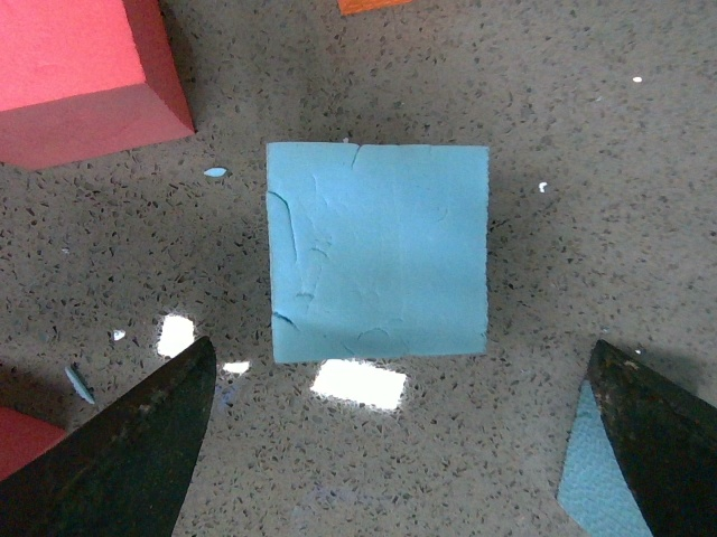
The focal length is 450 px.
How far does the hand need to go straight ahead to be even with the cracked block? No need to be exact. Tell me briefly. The axial distance from the jaws to the cracked block is 1 inch.
